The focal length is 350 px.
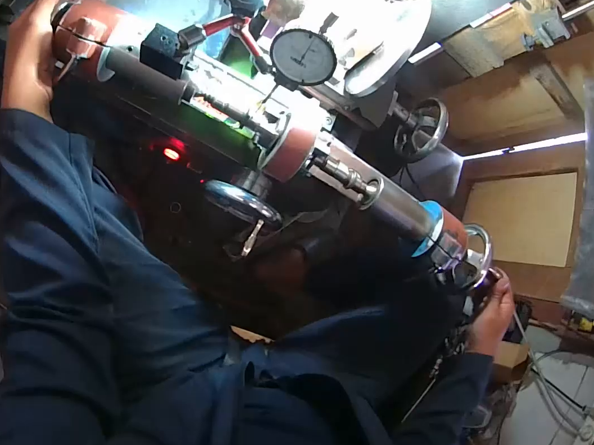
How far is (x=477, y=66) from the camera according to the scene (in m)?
0.68

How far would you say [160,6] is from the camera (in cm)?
40.7

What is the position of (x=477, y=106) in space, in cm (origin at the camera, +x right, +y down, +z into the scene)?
(68.4, -39.7, 110.0)

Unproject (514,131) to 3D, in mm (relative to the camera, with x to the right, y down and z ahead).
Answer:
(849, -312, 1099)

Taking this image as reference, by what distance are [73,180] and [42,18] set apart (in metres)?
0.17

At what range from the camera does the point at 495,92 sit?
0.97 meters

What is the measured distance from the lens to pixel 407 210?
0.41 m

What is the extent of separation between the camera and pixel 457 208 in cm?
143.4

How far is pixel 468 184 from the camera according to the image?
1.41 m

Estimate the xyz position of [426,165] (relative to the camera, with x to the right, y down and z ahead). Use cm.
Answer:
(58.8, -24.1, 146.4)

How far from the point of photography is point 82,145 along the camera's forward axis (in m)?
0.31

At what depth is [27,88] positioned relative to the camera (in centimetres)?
23.1

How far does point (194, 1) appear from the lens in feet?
1.30
